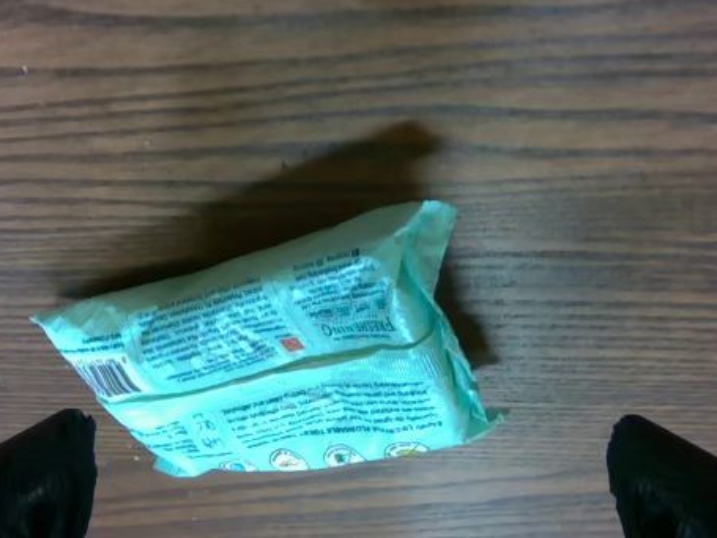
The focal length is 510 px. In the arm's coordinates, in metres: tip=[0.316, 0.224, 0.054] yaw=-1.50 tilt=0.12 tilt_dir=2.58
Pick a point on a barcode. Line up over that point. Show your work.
Barcode: at (104, 373)
Going straight down, the gripper lands at: (373, 333)
Offset right in the image ≈ -0.075 m
Offset up in the image ≈ -0.023 m
Image right, in the arm's axes = (cos(yaw), sin(yaw)) = (cos(-1.50), sin(-1.50)) = (0.071, -0.997)
Image up, in the arm's axes = (-sin(yaw), cos(yaw)) = (0.997, 0.071)
Move = offset right × image right + offset up × image up = -0.075 × (0.071, -0.997) + (-0.023) × (0.997, 0.071) = (-0.028, 0.073) m
New position = tip + move = (0.316, 0.224) + (-0.028, 0.073) = (0.288, 0.297) m
Length of the move = √((-0.028)² + 0.073²) = 0.078 m
Lined up already (within 0.02 m)? 0.078 ≥ 0.02, so no
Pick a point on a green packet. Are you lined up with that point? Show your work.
Green packet: at (271, 363)
Going straight down, the gripper lands at: (373, 333)
Offset right in the image ≈ -0.027 m
Offset up in the image ≈ -0.016 m
Image right, in the arm's axes = (cos(yaw), sin(yaw)) = (cos(-1.50), sin(-1.50)) = (0.071, -0.997)
Image up, in the arm's axes = (-sin(yaw), cos(yaw)) = (0.997, 0.071)
Move = offset right × image right + offset up × image up = -0.027 × (0.071, -0.997) + (-0.016) × (0.997, 0.071) = (-0.018, 0.026) m
New position = tip + move = (0.316, 0.224) + (-0.018, 0.026) = (0.298, 0.250) m
Length of the move = √((-0.018)² + 0.026²) = 0.032 m
Lined up (within 0.02 m)? 0.032 ≥ 0.02, so no
